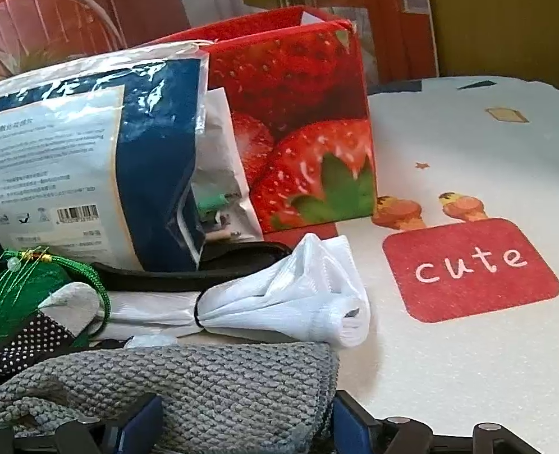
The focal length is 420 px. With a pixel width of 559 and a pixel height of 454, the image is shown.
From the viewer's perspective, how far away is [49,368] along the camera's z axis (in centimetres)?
13.2

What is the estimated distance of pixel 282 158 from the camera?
26.2cm

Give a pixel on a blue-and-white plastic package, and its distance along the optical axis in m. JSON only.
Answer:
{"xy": [77, 168], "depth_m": 0.198}

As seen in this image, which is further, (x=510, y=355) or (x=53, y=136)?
(x=53, y=136)

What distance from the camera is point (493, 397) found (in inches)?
6.10

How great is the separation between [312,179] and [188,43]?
0.378 feet

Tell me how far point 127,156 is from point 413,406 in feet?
0.576

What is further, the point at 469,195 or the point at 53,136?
the point at 469,195

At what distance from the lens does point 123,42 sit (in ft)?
2.092

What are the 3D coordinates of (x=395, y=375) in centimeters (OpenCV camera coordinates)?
(5.4, 6.5, 17.7)

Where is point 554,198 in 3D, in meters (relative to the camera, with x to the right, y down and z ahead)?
(0.210, -0.032, 0.273)

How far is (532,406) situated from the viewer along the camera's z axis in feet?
0.479

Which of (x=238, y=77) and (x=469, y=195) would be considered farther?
(x=469, y=195)

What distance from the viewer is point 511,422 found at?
143 millimetres

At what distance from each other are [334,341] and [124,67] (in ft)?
0.583

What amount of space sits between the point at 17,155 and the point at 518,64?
0.757m

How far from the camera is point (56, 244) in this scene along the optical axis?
0.692ft

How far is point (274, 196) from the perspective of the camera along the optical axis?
0.277 meters

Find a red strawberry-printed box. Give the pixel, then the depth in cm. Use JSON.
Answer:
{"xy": [302, 118], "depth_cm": 24.8}
